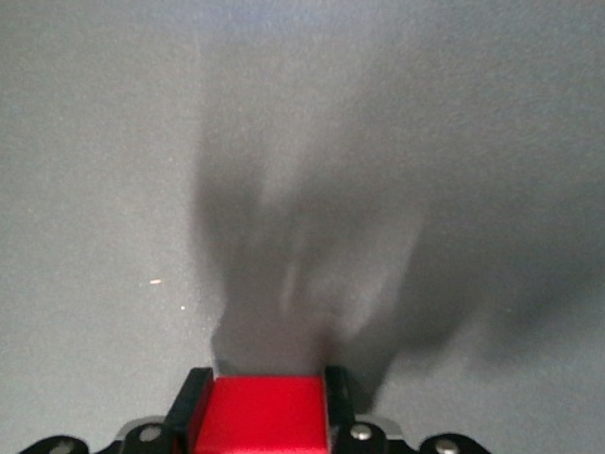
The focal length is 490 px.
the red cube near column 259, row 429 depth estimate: 121 millimetres
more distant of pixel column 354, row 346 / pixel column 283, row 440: Pixel column 354, row 346
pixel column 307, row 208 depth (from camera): 135 millimetres
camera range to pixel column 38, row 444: 108 millimetres
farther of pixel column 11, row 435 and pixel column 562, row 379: Pixel column 11, row 435
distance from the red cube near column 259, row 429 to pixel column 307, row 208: 59 millimetres
